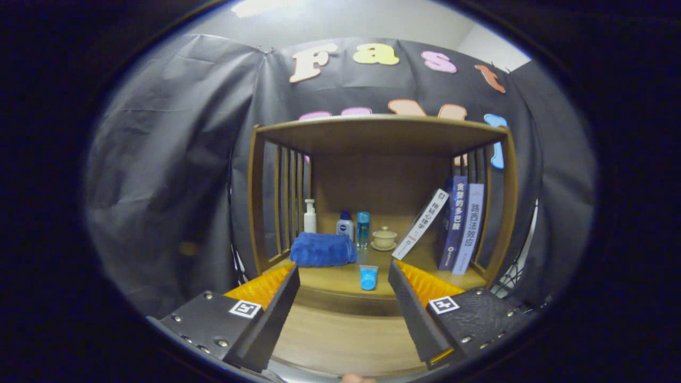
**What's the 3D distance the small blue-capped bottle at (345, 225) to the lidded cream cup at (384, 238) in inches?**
5.7 inches

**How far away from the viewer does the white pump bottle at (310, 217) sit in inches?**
22.5 inches

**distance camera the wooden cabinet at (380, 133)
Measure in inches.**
14.4 inches

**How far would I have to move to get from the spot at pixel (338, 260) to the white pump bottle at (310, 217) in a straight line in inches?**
8.5 inches

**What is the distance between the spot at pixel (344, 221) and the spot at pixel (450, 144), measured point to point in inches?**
16.9 inches

